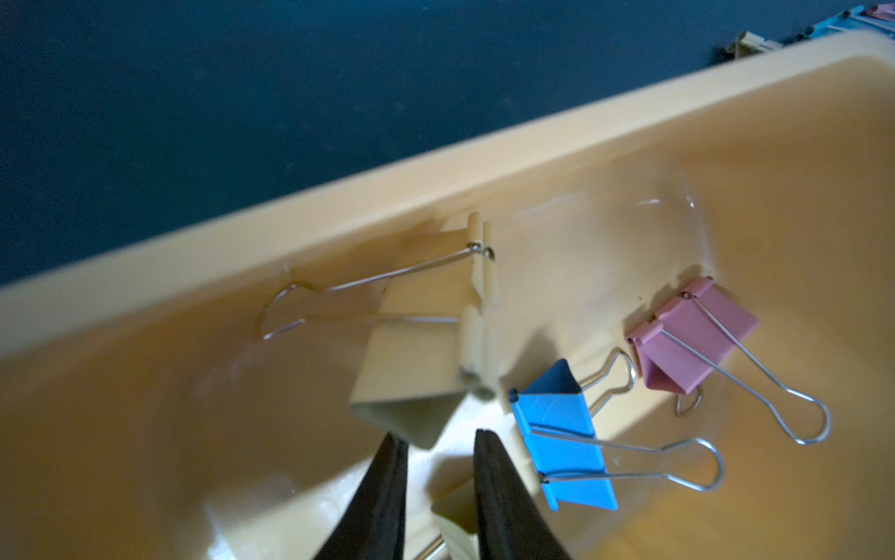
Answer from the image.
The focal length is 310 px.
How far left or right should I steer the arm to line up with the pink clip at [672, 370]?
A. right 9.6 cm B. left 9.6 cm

A

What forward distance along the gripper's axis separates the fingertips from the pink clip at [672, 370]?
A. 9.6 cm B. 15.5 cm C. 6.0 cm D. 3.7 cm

D

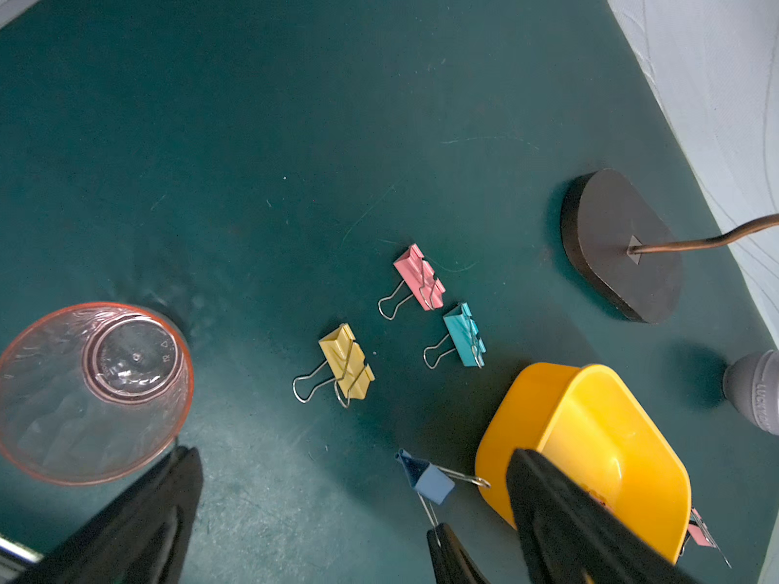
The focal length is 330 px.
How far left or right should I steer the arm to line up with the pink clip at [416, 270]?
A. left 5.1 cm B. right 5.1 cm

B

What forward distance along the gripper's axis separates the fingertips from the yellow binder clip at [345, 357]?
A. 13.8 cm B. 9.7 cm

A

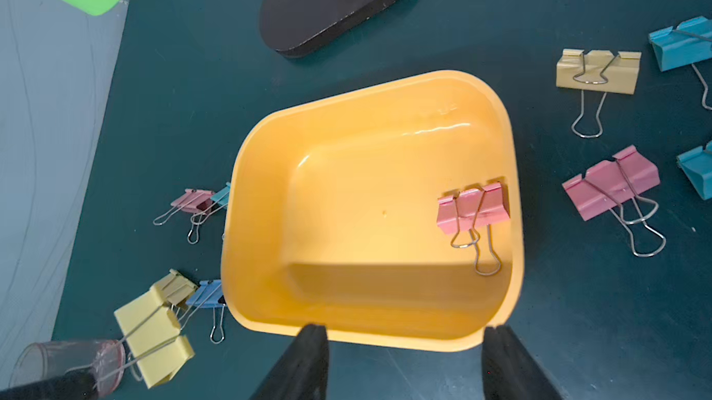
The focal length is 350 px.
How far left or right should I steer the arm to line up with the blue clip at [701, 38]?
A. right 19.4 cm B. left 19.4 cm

A

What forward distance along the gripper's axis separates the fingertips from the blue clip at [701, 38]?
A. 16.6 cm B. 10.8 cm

A

